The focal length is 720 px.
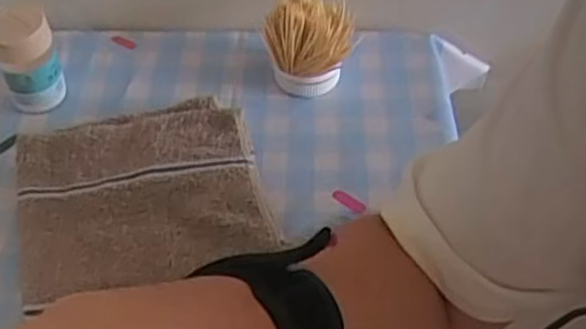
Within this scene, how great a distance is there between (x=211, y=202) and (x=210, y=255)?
0.041m

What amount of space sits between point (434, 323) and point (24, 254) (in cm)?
27.7

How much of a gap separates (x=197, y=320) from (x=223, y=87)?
1.247 ft

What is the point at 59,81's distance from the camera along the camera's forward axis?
59.5 cm

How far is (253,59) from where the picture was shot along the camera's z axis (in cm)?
64.2

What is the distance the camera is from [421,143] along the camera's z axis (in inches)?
22.70

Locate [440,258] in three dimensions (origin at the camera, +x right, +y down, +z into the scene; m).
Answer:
(0.073, 0.047, 0.362)

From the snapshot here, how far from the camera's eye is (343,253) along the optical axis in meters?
0.337

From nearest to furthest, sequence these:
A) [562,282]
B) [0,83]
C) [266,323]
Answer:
[266,323] < [562,282] < [0,83]

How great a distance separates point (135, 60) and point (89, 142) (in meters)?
0.131

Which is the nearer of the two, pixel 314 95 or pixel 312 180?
pixel 312 180

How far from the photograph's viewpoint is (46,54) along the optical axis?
56.1cm

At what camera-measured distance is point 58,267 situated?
0.466 meters

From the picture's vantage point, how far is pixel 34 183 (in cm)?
51.9

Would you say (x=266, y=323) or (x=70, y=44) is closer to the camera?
(x=266, y=323)

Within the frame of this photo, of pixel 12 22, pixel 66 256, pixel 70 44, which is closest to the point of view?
pixel 66 256

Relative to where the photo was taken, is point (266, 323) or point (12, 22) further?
point (12, 22)

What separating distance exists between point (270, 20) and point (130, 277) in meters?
0.243

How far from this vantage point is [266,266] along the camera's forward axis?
30.2 cm

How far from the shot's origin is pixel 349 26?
1.965 ft

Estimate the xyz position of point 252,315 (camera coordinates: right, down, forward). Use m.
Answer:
(-0.015, 0.057, 0.272)

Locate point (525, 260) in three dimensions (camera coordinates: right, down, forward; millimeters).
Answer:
(112, 46, 350)

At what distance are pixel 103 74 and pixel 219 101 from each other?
0.411ft
